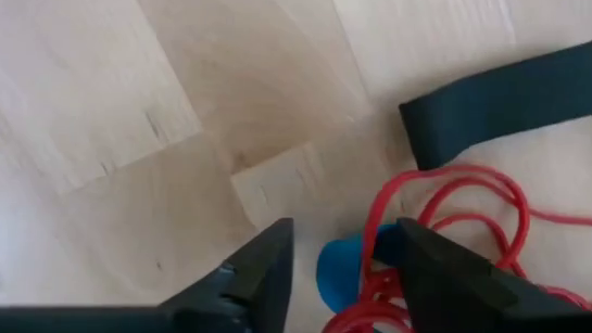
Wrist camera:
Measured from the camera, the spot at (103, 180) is 4.2 inches away.
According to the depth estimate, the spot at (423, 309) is 3.5 inches from the camera.
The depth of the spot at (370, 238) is 4.0 inches.
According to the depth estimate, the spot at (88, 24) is 3.8 inches from the camera.
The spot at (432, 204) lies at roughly 4.3 inches from the camera.
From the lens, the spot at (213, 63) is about 3.9 inches away.
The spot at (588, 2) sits 3.9 inches from the camera.
